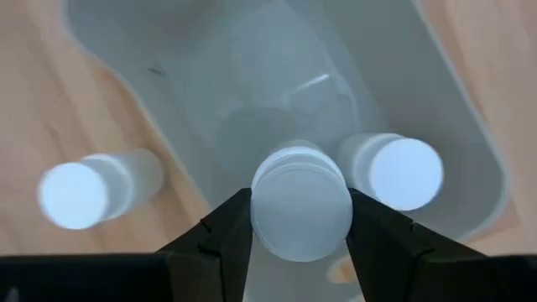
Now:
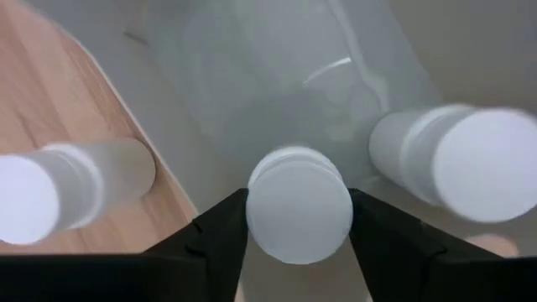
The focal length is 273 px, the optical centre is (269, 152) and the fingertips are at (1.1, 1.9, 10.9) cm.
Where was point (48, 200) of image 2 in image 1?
[97, 197]
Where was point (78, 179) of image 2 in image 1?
[118, 180]
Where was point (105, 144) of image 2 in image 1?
[128, 154]
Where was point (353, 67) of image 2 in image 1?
[330, 82]
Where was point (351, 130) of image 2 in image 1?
[329, 136]
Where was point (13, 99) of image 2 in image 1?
[46, 117]
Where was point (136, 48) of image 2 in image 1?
[157, 79]
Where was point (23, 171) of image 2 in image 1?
[80, 175]
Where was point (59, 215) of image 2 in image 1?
[106, 207]
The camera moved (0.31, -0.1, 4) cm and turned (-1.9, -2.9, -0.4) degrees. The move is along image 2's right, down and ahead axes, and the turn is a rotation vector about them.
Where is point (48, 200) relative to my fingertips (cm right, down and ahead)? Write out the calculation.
In image 1: (97, 197)
Lens distortion: small
Without the rotation = (97, 197) rotated by (1.9, 2.9, 0.4) degrees = (116, 185)
Parallax in x = 116 - 48 = 68 px
Pixels from centre = 116 - 269 = -153 px
Depth = (focal length * move right - pixels from centre * move ahead) / parallax = (273 * 0.31 - (-153) * 4) / 68 = (84.63 - (-612)) / 68 = 696.63 / 68 = 10.2 cm
Right of the camera ≈ -8.4 cm
Down from the camera ≈ 1.9 cm
Offset = (right, down, depth) - fingertips = (-8.4, 1.9, 10.2) - (1.1, 1.9, 10.9) = (-9.5, 0.0, -0.7) cm
Would closing now pinch that exact spot? no
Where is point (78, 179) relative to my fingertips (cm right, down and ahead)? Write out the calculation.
In image 1: (118, 180)
Lens distortion: small
Without the rotation = (118, 180) rotated by (1.9, 2.9, 0.4) degrees = (136, 169)
Parallax in x = 136 - 78 = 58 px
Pixels from centre = 136 - 269 = -133 px
Depth = (focal length * move right - pixels from centre * move ahead) / parallax = (273 * 0.31 - (-133) * 4) / 58 = (84.63 - (-532)) / 58 = 616.63 / 58 = 10.6 cm
Right of the camera = (x - centre x) * depth / focal length = (78 - 269) * 10.6 / 273 = -7.4 cm
Down from the camera = (y - centre y) * depth / focal length = (179 - 152) * 10.6 / 273 = 1.0 cm
Offset = (right, down, depth) - fingertips = (-7.4, 1.0, 10.6) - (1.1, 1.9, 10.9) = (-8.5, -0.9, -0.3) cm
Would closing now pinch that exact spot? no
